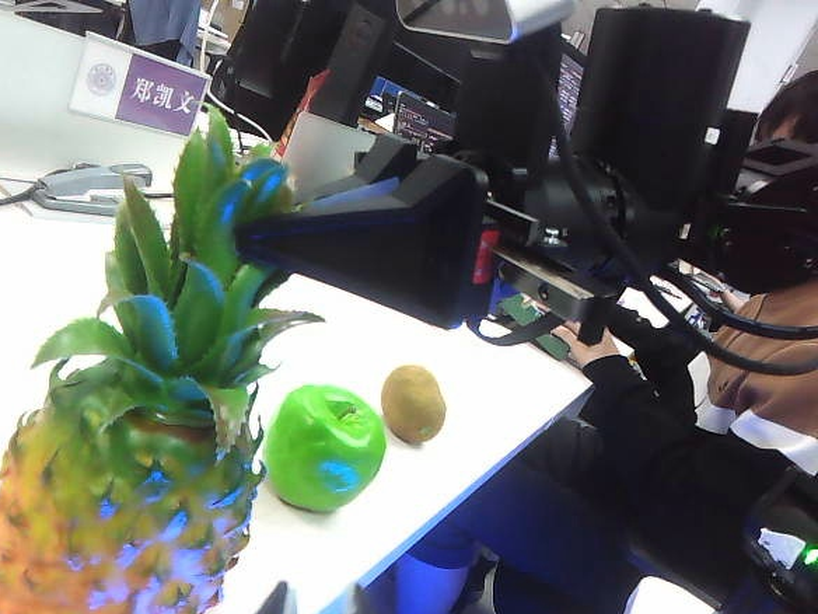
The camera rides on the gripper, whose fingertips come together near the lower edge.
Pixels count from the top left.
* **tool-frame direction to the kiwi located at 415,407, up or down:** Down.
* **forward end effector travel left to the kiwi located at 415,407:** 15 inches.
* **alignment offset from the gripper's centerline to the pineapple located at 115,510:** 3 inches to the left; 3 inches down.
